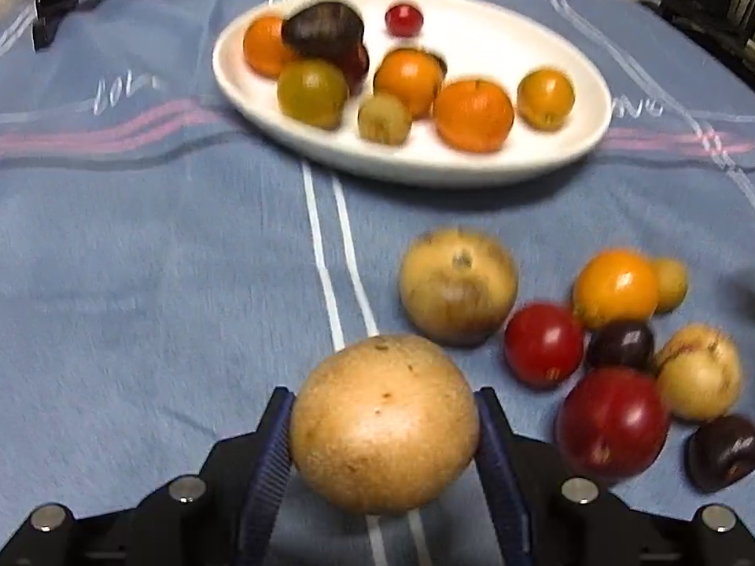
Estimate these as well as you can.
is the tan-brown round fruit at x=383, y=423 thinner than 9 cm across Yes.
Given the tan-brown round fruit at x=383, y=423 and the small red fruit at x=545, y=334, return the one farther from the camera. The small red fruit.
